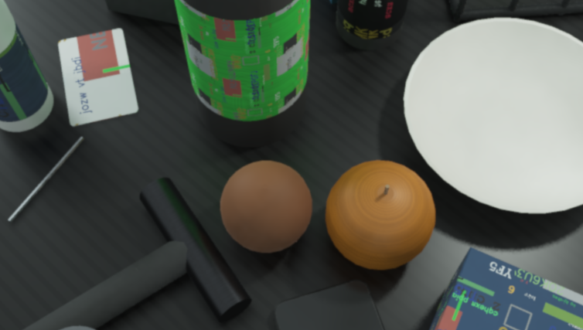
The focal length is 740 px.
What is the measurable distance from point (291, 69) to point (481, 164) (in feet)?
0.55

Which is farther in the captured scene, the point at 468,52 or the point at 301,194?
the point at 468,52

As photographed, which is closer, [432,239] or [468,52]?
[432,239]

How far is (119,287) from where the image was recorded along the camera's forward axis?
49.6cm

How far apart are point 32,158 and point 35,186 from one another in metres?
0.03

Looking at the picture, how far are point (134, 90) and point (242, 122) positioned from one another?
0.11 metres

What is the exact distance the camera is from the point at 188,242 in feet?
1.67

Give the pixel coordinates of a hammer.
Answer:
[149, 274]

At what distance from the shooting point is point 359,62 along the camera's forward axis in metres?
0.61

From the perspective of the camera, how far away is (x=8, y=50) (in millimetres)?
508

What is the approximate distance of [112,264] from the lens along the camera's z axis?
53.0cm

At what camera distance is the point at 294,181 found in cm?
49.9

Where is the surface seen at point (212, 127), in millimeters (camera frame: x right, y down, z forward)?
(-61, -29, 569)

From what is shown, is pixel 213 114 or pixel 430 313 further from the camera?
pixel 213 114

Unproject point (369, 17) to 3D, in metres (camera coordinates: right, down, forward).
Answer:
(0.062, -0.116, 0.581)

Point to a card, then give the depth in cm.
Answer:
[97,77], 60.4 cm

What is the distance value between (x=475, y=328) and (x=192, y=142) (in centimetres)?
26.2

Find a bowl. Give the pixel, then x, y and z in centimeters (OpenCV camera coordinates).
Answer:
(517, 115), at (17.9, -3.9, 58.4)

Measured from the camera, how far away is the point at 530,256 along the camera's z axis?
21.01 inches

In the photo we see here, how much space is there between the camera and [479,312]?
1.420 feet
